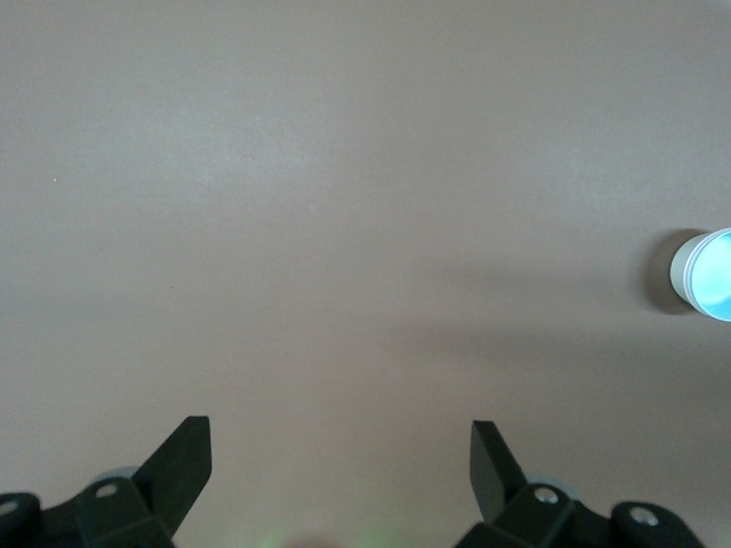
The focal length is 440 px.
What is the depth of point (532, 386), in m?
0.64
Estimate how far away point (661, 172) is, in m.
0.59
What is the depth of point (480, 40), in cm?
56.3
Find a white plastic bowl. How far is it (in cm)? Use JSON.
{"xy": [701, 263], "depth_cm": 54.7}
